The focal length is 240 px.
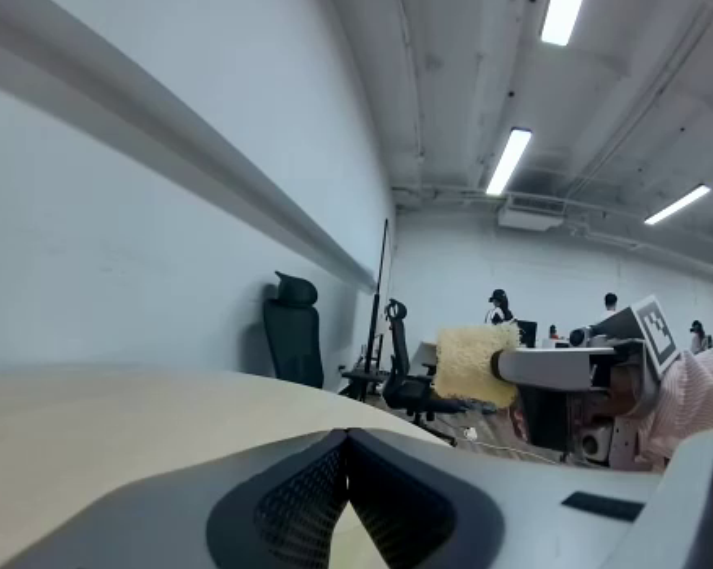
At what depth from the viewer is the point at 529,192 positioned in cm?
329.0

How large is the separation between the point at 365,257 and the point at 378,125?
60.03 inches

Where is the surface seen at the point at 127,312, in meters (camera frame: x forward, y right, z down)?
(0.551, -0.661, 0.071)

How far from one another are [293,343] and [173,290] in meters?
0.635

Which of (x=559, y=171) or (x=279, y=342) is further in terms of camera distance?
(x=559, y=171)

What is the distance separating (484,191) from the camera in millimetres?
3472

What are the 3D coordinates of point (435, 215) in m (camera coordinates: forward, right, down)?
(4.295, 1.416, -1.255)

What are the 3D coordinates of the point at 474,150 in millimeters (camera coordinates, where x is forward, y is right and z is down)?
(2832, 1509, -1738)

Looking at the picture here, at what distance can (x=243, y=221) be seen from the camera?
3.362ft

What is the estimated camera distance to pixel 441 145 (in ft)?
9.388

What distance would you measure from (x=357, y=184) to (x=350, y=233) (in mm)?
456

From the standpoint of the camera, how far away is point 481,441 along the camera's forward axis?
5.931 ft

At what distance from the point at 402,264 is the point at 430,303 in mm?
839

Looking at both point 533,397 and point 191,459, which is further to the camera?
point 191,459

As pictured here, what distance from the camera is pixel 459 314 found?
3858 millimetres

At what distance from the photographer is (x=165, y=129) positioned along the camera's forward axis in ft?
1.862

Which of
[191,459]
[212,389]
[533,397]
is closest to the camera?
[533,397]

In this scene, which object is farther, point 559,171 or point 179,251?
point 559,171

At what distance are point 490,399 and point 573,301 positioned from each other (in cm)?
465.5

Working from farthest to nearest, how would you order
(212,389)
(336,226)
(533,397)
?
(336,226)
(212,389)
(533,397)

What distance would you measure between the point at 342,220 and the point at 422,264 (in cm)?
270.0

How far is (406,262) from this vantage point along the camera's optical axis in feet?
14.116

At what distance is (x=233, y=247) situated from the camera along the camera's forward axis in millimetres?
983
